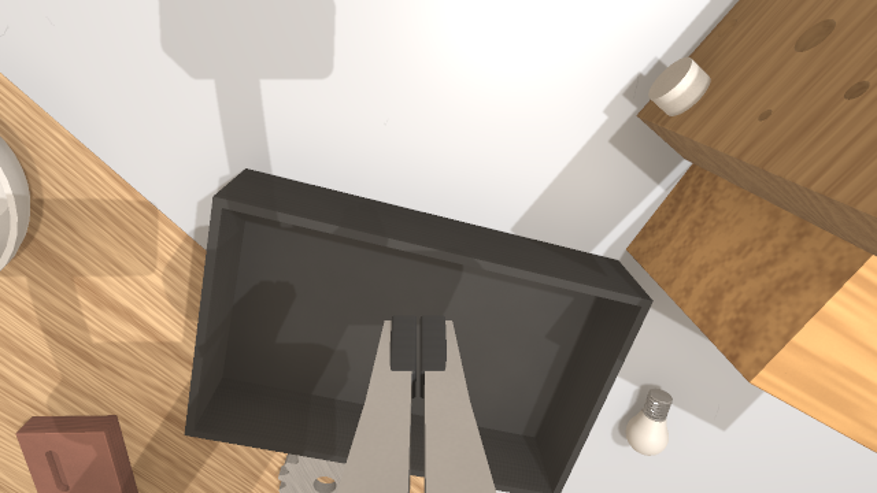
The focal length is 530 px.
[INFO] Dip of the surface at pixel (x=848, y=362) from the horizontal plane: 0°
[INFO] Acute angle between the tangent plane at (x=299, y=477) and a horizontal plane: 0°
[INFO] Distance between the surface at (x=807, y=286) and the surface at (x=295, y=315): 23.6 centimeters
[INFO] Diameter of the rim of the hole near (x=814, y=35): 1.3 centimeters
